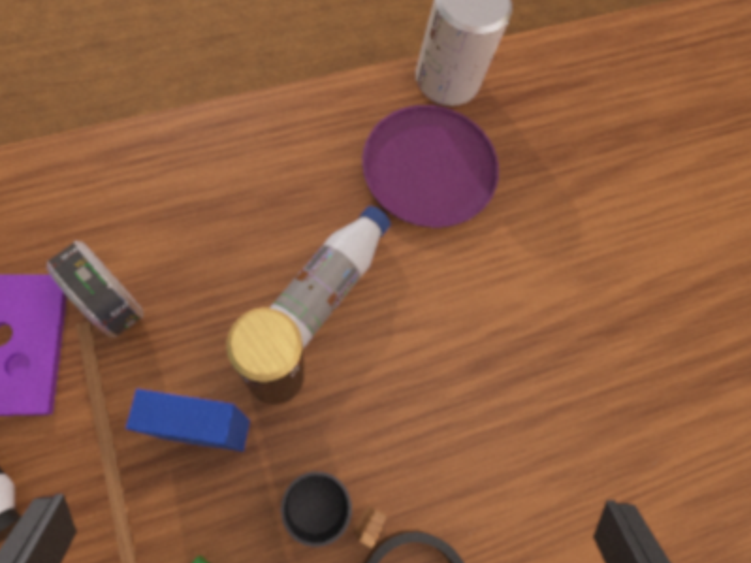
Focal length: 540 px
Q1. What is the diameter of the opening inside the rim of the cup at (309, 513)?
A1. About 0.048 meters

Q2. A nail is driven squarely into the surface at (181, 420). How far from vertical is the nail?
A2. About 0°

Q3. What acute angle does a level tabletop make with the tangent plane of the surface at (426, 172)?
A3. About 0°

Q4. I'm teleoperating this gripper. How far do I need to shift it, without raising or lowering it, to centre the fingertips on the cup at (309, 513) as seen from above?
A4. About 0.015 meters

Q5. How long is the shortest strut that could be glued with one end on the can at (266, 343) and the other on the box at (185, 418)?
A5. About 0.019 meters

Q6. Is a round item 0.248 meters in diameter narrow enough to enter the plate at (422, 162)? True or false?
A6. False

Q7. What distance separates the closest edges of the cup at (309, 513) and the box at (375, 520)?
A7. About 0.014 meters

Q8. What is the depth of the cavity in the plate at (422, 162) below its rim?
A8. About 0.010 meters

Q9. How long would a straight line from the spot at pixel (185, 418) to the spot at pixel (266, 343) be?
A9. About 0.078 meters

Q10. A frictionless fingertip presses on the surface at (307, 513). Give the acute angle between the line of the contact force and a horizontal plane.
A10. About 90°

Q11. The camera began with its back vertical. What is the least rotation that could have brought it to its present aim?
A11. About 69°

